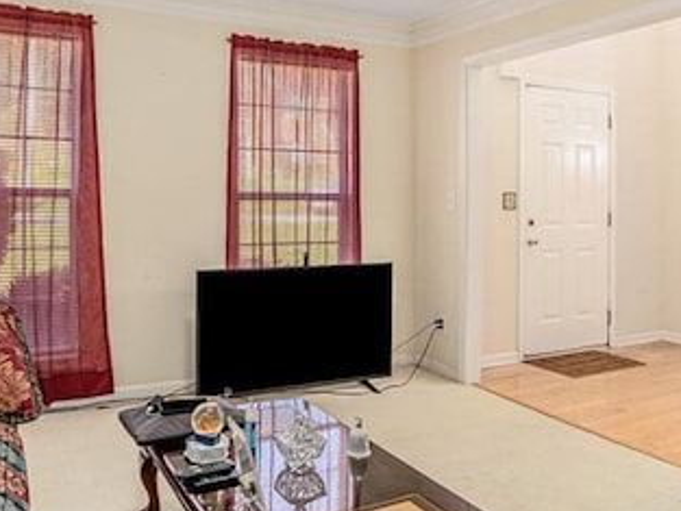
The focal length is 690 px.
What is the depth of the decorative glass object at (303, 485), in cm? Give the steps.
Edges: (279, 496), (319, 473)
Real size: about 13.9 cm
Size in the image = sqrt((319 - 279)^2 + (496 - 473)^2) = 46 px
Depth = focal length * real size / size in the image = 690 * 13.9 / 46 = 208.5 cm
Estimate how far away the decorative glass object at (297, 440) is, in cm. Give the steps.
Edges: (299, 411), (299, 469)
Real size: about 18.5 cm
Size in the image = 469 - 411 = 58 px
Depth = focal length * real size / size in the image = 690 * 18.5 / 58 = 220.1 cm
